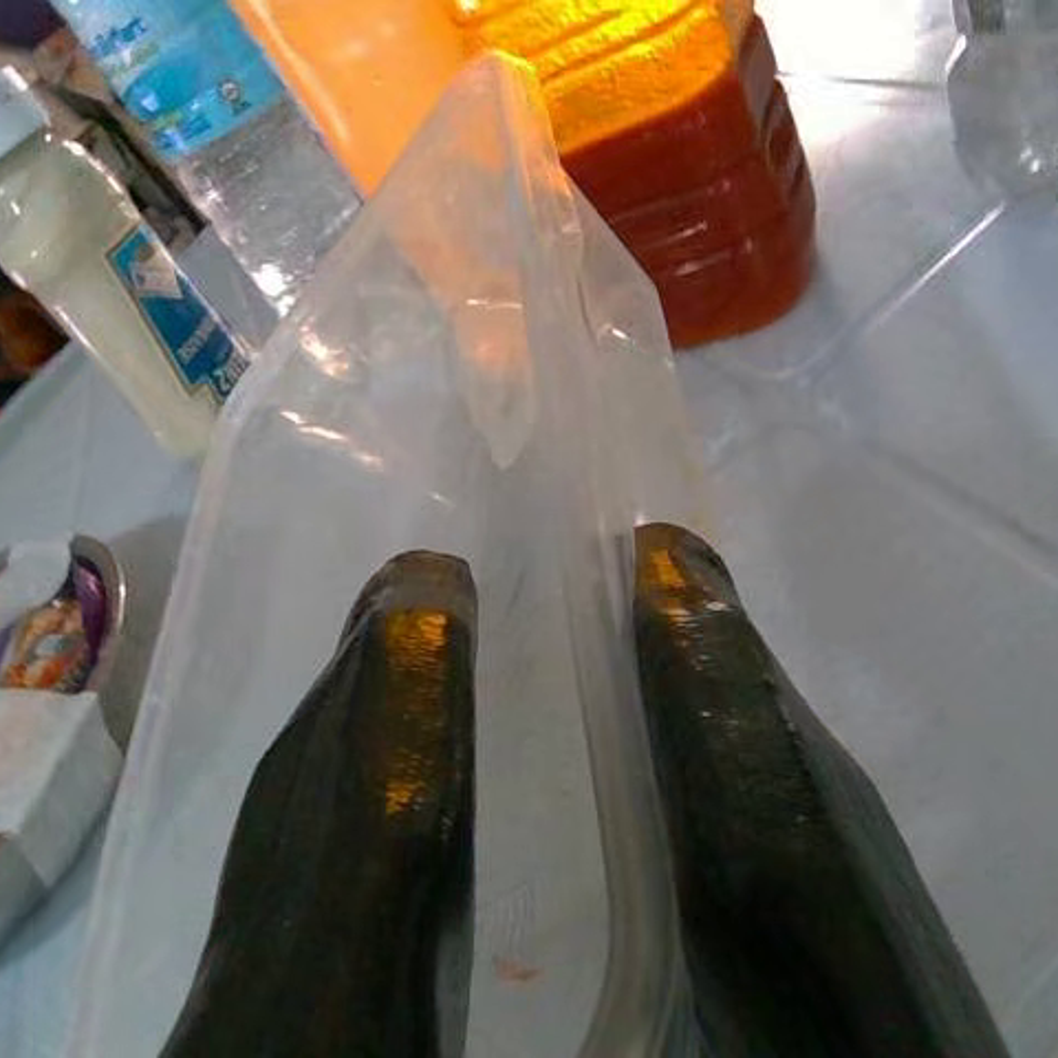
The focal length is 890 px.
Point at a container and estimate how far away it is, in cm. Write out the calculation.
Pixel: (62, 230)
Edge pixels: (42, 303), (140, 221)
Size in pixels = √((140 − 42)² + (303 − 221)²) = 128 px
True size ≈ 4.2 cm
Distance = focal length × true size / size in pixels = 890 × 4.2 / 128 = 29.2 cm
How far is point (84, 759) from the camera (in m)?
0.216
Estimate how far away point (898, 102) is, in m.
0.267
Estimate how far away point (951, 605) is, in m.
0.149
